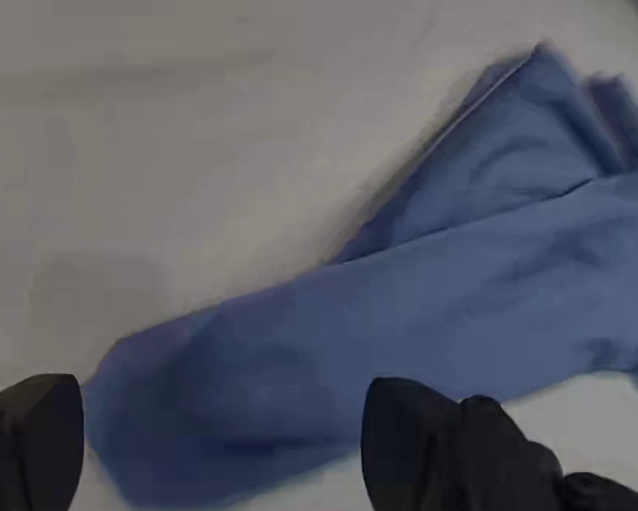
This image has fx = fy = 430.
### Looking from the camera, how much further away is the surface at 211,109 than the surface at 295,318, in cm?
about 3.0 cm

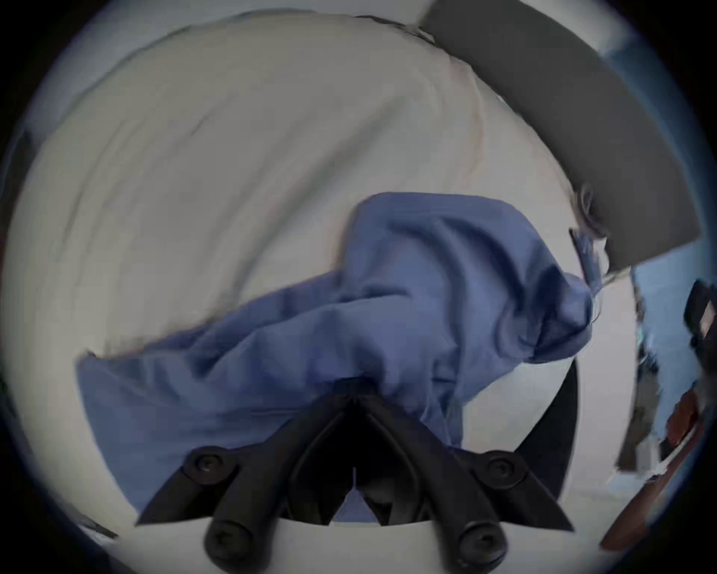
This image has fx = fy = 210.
### Looking from the camera, how much further away is the surface at 515,139 than the surface at 373,141, in cm?
about 13.6 cm

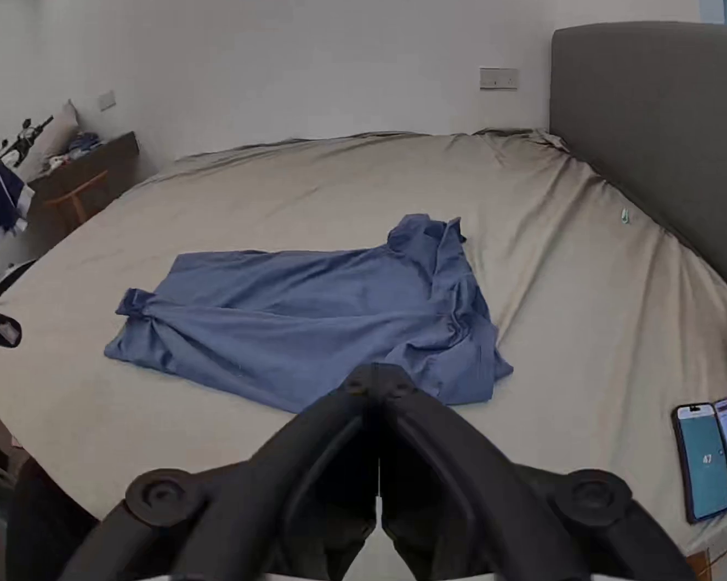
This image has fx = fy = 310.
### Looking from the camera, how much further away is the surface at 565,66 than the surface at 605,420, in cm?
about 55.5 cm

